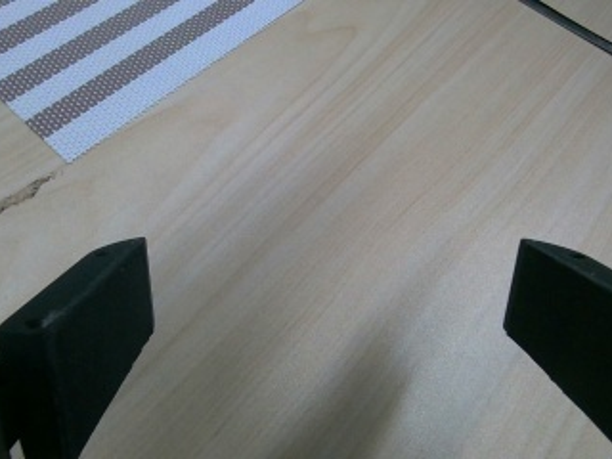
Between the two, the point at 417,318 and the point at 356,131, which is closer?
the point at 417,318

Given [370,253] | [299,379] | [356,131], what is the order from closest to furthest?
[299,379]
[370,253]
[356,131]

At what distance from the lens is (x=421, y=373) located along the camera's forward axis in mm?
131

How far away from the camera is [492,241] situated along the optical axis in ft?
0.505

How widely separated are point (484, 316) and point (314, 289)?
59 mm

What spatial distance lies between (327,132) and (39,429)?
5.24 inches

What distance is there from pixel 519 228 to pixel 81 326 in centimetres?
14.9

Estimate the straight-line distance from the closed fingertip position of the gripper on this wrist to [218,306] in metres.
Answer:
0.042

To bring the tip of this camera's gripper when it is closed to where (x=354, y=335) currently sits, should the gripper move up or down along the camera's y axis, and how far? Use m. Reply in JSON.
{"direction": "down", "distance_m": 0.026}

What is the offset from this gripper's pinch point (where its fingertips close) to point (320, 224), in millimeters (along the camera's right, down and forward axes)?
(-1, -9, 34)

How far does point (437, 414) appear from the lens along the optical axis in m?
0.127

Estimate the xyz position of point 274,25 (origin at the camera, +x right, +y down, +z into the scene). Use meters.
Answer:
(-0.014, -0.091, 0.185)

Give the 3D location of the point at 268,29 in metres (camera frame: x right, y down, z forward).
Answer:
(-0.017, -0.089, 0.184)

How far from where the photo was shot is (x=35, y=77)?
15.8cm

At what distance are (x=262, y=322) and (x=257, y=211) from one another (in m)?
0.039

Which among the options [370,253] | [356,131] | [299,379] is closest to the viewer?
[299,379]

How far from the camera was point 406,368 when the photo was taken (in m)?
0.131

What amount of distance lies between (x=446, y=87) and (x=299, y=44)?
0.067 m

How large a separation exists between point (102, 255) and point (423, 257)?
0.105 metres

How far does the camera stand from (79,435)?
6.7cm

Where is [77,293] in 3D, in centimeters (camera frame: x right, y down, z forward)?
(-3.9, 1.1, 6.9)

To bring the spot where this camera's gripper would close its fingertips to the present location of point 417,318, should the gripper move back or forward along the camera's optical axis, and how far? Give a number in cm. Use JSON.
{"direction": "forward", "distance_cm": 2.5}

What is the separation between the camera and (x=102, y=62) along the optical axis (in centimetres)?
16.5

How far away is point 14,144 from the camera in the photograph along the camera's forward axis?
5.71 inches

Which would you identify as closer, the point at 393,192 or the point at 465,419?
the point at 465,419

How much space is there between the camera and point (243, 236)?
0.467 ft

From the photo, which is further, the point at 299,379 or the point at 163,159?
the point at 163,159
